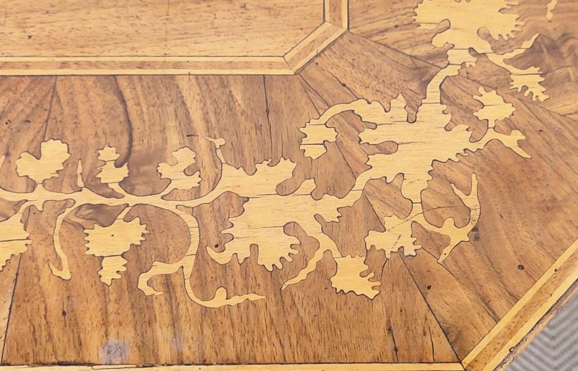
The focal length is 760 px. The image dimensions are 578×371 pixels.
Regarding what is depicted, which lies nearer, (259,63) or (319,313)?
(319,313)

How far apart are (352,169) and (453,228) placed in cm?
9

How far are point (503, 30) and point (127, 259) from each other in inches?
14.3

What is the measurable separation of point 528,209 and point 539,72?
13 centimetres

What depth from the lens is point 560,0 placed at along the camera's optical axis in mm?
659

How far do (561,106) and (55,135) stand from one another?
0.40 meters

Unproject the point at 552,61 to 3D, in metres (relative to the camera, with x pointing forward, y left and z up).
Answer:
(0.63, -0.22, 0.10)

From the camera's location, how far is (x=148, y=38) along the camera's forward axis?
0.64m

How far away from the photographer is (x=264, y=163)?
0.58 m

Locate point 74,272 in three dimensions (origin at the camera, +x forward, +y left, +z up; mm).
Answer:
(540, 154, -63)

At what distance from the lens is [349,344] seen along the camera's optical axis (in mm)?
513

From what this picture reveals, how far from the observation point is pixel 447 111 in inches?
23.9

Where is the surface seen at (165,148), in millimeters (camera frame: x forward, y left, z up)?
(592, 96, 28)

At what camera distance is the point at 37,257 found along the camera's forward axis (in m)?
0.55

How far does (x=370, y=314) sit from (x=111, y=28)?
328 mm

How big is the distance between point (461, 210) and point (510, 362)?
114 mm

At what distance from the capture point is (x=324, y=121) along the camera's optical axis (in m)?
0.60

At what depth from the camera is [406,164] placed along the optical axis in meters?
0.59

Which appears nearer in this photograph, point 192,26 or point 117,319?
point 117,319

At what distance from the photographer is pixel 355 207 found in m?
0.57

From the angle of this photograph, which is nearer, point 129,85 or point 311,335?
point 311,335
